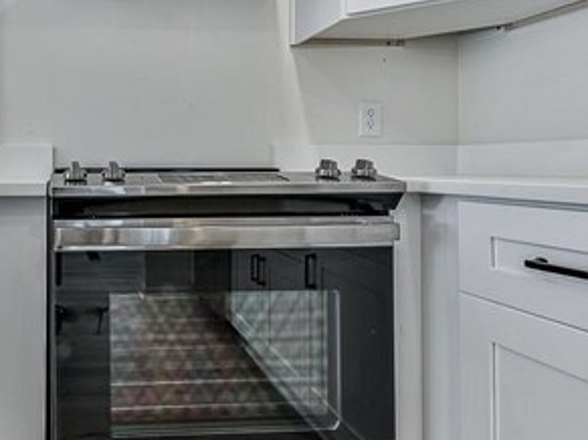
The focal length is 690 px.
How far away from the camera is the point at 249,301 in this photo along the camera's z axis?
1503mm

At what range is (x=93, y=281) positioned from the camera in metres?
1.39

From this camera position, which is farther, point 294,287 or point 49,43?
point 49,43

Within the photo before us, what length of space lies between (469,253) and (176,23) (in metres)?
1.21

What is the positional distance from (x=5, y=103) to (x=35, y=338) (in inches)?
37.7

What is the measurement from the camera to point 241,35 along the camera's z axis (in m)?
2.23

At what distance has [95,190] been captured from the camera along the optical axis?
1367 mm

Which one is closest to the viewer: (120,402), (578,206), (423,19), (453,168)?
(578,206)

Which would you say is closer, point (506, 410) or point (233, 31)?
point (506, 410)

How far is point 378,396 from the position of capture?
1.61 metres

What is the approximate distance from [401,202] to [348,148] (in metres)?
0.72

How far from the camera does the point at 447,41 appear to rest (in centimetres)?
240

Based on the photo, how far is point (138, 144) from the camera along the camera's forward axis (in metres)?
2.18

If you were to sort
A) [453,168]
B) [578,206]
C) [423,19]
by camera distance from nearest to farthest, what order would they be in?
[578,206] < [423,19] < [453,168]

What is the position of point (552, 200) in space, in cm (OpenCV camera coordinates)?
(43, -4, 127)

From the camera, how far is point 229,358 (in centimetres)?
150

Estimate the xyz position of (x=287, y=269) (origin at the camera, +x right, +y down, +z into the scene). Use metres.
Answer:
(-0.02, 0.10, 1.52)

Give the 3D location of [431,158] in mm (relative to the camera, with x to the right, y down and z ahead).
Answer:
(445, -213, 2404)

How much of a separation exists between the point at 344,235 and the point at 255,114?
0.85 metres

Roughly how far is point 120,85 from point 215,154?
38cm

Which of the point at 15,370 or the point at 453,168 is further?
the point at 453,168

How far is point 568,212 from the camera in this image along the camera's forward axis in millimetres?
1247

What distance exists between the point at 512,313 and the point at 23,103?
1.52m
